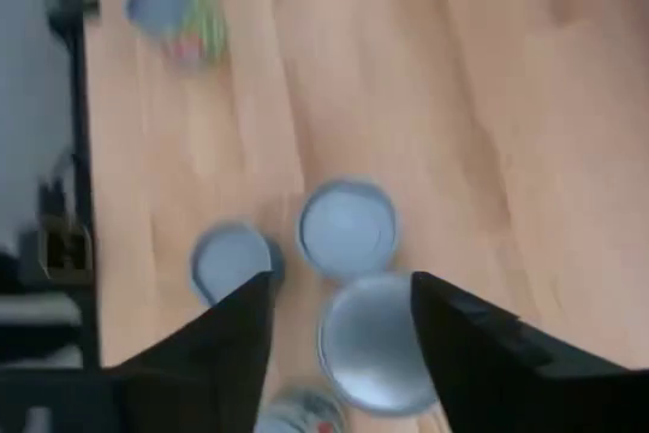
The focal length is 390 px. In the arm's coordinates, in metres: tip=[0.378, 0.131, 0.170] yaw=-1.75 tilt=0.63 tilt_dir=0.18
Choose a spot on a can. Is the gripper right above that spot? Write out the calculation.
Can: pixel (304, 410)
Spot straight below the gripper: (376, 294)
Error right in the image ≈ -0.049 m
Error up in the image ≈ -0.067 m
Image right, in the arm's axes = (cos(yaw), sin(yaw)) = (cos(-1.75), sin(-1.75)) = (-0.178, -0.984)
Image up, in the arm's axes = (-sin(yaw), cos(yaw)) = (0.984, -0.178)
Move = error right · image right + error up · image up = -0.049 · (-0.178, -0.984) + (-0.067) · (0.984, -0.178) = (-0.057, 0.060) m
Target = tip + move = (0.378, 0.131) + (-0.057, 0.060) = (0.321, 0.191) m
Distance to move = √((-0.057)² + 0.060²) = 0.083 m
Lined up (within 0.02 m)? 0.083 ≥ 0.02, so no
